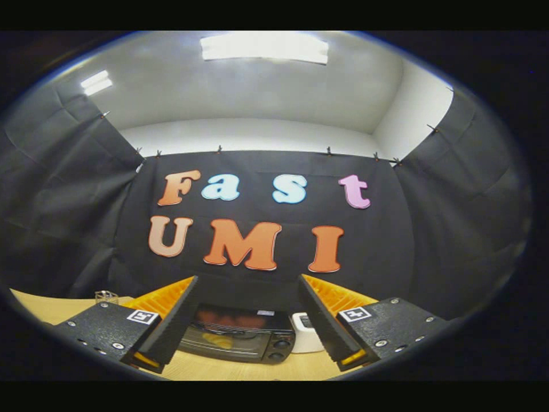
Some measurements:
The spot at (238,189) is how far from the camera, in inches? 41.4 inches
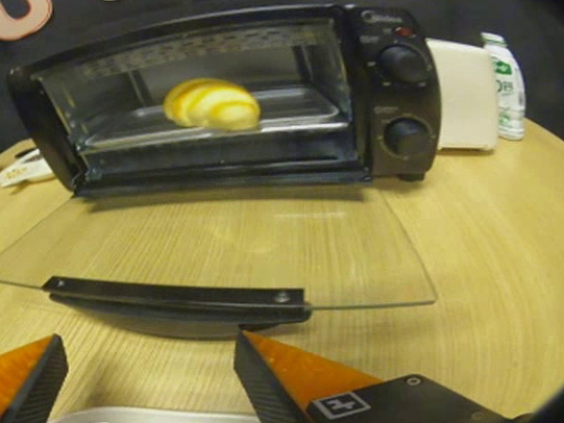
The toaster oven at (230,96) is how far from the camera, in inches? 9.8 inches
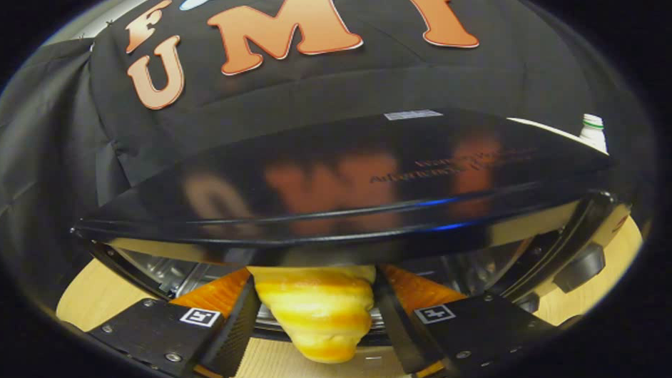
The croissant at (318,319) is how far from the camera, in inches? 3.8 inches
